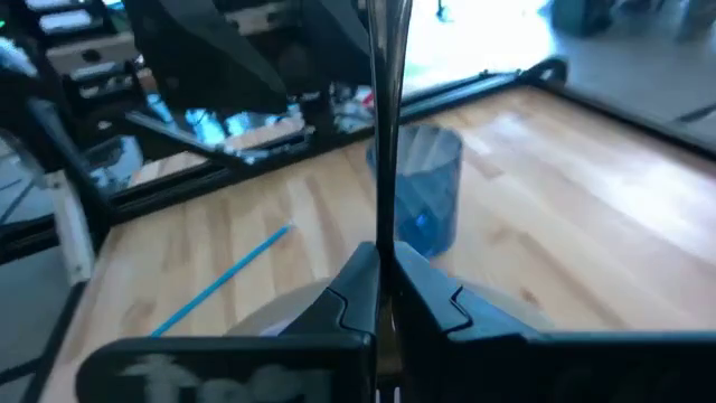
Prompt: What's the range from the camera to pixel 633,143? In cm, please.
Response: 44.8 cm

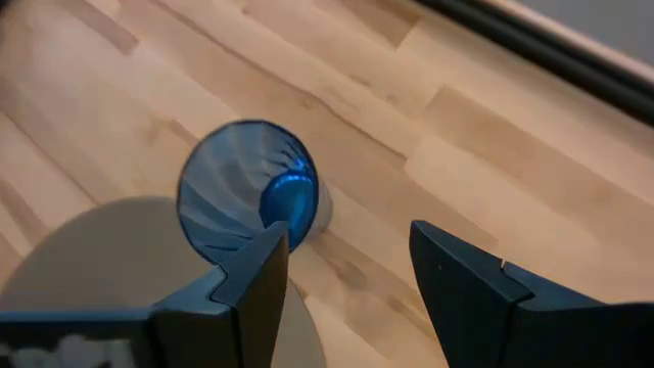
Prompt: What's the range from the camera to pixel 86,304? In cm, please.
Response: 33.1 cm

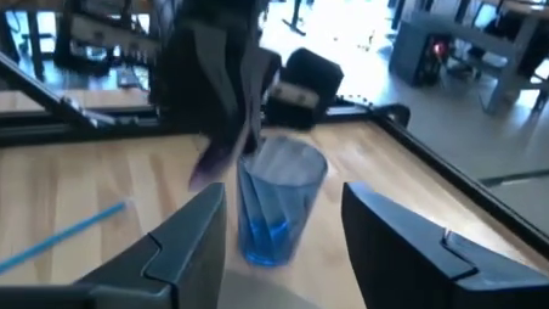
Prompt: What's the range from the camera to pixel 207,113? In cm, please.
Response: 20.7 cm

